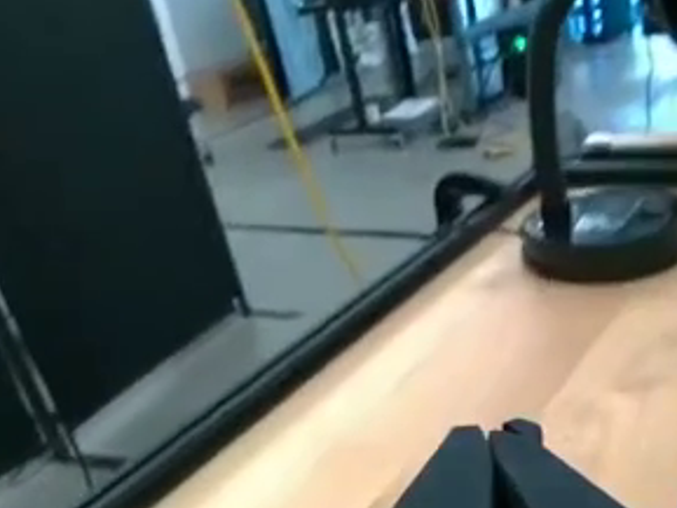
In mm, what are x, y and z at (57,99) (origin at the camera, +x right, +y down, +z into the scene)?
(-754, -412, 2167)

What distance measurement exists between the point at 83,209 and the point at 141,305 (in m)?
0.343

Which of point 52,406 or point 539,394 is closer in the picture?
point 539,394

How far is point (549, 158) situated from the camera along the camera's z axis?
0.556 meters

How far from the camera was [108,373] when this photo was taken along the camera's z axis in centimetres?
228.1

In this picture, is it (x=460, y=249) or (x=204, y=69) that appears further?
(x=204, y=69)

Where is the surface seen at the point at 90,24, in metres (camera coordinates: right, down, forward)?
(-0.687, -0.635, 2.247)

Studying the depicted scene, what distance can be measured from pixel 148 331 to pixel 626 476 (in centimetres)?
219.6

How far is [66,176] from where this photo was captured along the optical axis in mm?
2188

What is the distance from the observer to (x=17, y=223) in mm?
2073

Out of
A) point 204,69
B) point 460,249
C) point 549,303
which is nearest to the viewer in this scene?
point 549,303

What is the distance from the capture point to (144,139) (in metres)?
2.402

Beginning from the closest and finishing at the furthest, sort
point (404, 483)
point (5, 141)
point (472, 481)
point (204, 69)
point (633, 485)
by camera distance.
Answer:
point (472, 481)
point (633, 485)
point (404, 483)
point (5, 141)
point (204, 69)

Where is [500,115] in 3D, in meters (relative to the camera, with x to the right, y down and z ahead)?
(0.869, -0.730, 4.059)

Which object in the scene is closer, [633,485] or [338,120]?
[633,485]

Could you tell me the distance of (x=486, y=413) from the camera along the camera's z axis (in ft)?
1.349

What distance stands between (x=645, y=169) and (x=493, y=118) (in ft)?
11.470

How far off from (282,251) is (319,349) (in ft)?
8.931

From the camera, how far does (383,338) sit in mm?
525

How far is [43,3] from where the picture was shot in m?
2.137

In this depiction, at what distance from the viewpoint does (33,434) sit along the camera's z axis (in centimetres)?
209.5

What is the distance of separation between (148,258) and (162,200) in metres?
0.191

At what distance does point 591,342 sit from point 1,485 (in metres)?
1.989
